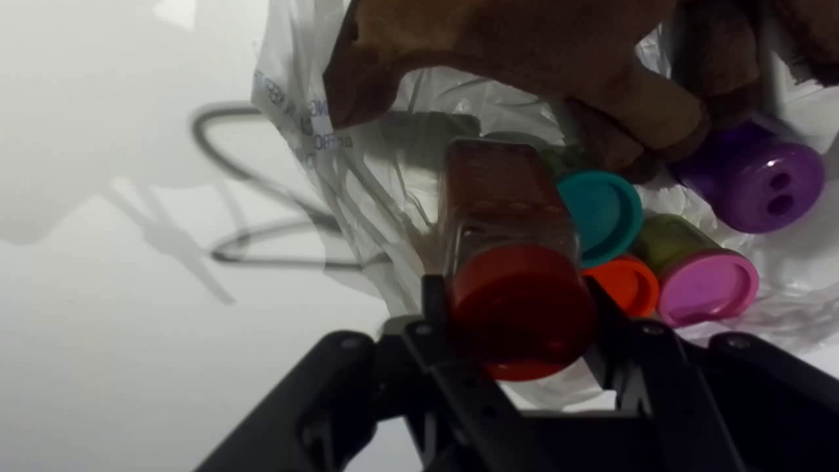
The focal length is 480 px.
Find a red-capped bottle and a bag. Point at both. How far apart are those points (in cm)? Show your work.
Red-capped bottle: pixel (522, 305), depth ≈ 13.3 cm
Bag: pixel (371, 162), depth ≈ 23.4 cm
Offset in the image plane ≈ 7.6 cm
Depth offset = 23.4 − 13.3 = 10.1 cm
Straight-line distance = √(offset in the image plane² + depth offset²) = √(7.6² + 10.1²) = 12.6 cm
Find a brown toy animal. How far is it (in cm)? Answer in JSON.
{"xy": [552, 46], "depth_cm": 17.5}
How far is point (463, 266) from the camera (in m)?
0.143
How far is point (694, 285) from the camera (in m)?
0.253
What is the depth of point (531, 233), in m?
0.148
